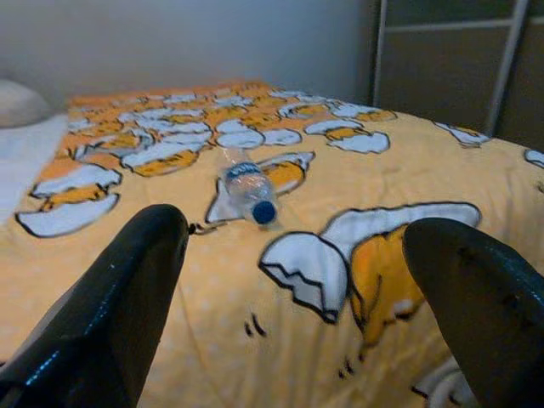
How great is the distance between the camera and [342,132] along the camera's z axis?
30.37 inches

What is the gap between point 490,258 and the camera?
0.237 ft

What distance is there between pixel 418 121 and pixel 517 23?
2.364 ft

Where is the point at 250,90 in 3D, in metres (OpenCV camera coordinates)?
(-0.080, -0.433, 1.344)

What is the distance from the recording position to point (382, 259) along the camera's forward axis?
1.398 feet

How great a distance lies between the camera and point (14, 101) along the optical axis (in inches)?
42.27

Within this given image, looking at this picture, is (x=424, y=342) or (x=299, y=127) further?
(x=299, y=127)

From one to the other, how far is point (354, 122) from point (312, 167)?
29.4 centimetres

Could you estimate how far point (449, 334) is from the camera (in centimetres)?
8.5

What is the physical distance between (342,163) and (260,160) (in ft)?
0.498

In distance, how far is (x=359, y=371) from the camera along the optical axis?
16.20 inches

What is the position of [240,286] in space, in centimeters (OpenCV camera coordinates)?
(-3.2, 9.1, 37.2)

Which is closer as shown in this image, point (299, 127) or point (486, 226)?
point (486, 226)

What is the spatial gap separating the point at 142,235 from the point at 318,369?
359 mm

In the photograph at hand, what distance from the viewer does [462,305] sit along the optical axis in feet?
0.258

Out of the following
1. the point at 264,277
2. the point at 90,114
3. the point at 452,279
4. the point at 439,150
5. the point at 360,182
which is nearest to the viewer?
the point at 452,279

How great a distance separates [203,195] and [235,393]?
0.283 meters

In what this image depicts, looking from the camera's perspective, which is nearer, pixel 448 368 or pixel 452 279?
pixel 452 279

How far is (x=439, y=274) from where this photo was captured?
0.288ft

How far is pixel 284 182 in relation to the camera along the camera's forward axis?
553mm

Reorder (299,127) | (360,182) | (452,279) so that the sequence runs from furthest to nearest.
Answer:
(299,127) > (360,182) > (452,279)

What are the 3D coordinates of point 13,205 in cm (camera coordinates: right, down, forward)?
(-41.6, 0.5, 56.1)

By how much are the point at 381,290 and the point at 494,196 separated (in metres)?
0.259
